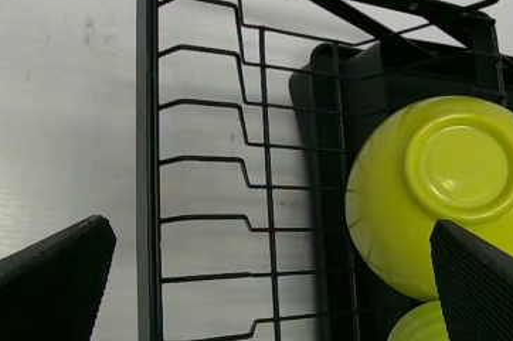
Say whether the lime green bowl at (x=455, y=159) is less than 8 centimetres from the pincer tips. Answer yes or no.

No

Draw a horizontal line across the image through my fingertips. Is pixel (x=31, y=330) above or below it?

Below

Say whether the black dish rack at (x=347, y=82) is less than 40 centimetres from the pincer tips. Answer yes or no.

Yes

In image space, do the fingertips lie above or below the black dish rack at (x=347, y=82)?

Below

